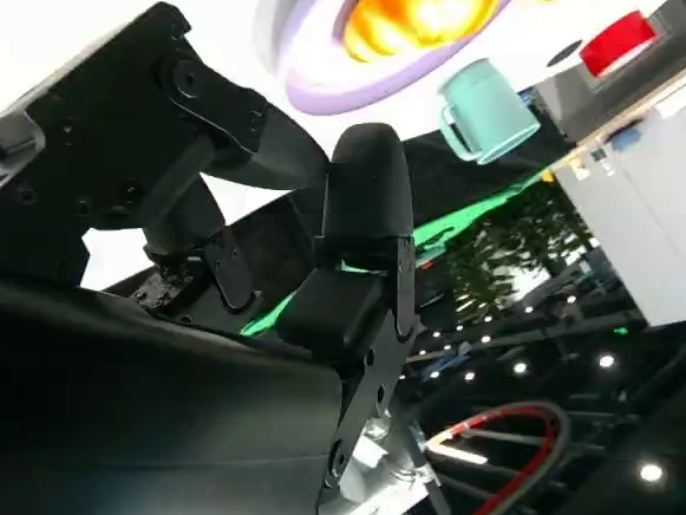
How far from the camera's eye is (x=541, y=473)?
11.930ft

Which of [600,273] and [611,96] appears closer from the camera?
[611,96]

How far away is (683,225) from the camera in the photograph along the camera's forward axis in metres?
2.084

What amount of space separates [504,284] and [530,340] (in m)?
1.112

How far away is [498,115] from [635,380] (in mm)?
4732

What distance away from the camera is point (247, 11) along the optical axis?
0.790 ft

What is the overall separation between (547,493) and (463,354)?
2055mm

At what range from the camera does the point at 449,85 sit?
1.683 feet

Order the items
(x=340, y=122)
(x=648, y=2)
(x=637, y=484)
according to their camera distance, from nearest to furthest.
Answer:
(x=340, y=122), (x=648, y=2), (x=637, y=484)

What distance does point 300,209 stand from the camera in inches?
35.24

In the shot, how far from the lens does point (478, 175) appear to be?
1.025 meters

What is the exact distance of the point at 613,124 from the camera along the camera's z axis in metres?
1.871

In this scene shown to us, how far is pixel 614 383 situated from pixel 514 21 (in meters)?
4.827

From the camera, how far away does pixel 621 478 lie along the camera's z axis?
3.196 meters

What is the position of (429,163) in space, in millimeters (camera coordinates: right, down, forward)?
(187, -204, 1001)

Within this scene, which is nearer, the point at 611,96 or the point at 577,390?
the point at 611,96

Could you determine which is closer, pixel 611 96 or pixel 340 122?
pixel 340 122

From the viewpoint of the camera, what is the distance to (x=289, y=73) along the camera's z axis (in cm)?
29.5

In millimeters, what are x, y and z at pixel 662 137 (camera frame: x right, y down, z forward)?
(1433, -539, 2029)

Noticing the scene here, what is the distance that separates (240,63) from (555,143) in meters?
1.027

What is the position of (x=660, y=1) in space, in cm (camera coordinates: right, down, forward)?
(48.2, -39.0, 68.8)

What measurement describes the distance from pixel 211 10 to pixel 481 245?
167.46 inches

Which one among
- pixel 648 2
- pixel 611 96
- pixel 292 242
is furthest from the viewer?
pixel 611 96
